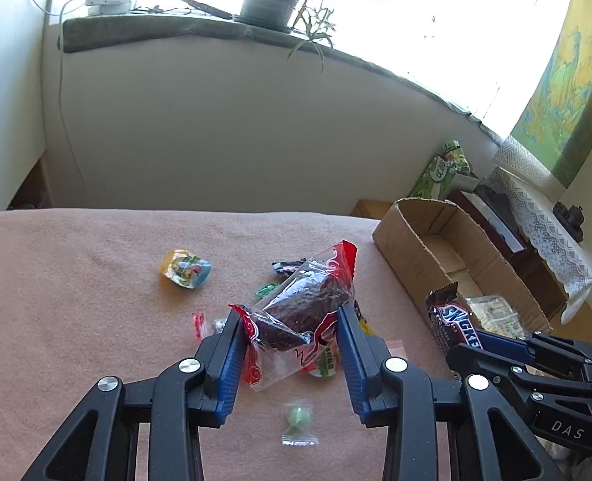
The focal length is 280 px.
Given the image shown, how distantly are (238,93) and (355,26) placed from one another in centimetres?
104.8

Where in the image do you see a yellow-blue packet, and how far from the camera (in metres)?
(187, 268), 0.224 metres

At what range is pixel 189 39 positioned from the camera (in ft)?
1.432

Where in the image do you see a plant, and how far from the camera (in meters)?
(271,6), 0.448 meters

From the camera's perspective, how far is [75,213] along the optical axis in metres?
0.233

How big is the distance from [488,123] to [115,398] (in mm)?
1204

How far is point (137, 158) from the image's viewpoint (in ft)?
1.919

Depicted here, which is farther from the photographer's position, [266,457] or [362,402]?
[266,457]

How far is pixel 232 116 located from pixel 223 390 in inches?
25.05

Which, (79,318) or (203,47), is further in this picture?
(203,47)

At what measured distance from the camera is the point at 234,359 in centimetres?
8.8

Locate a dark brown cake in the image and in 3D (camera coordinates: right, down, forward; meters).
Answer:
(303, 307), at (0.003, 0.028, 0.116)

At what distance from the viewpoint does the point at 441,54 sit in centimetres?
131.0

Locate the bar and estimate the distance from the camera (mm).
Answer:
(458, 325), 152 mm

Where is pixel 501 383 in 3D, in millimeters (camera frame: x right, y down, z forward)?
(117, 81, 111)

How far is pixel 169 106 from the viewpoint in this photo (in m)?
0.526

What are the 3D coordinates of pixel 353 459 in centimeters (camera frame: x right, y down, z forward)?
(4.4, 16.4, 16.0)

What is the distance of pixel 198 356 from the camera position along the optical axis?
0.084 metres

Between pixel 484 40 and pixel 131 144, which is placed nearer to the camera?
pixel 131 144

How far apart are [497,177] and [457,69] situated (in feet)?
3.138

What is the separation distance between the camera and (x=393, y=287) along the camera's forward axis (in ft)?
1.000
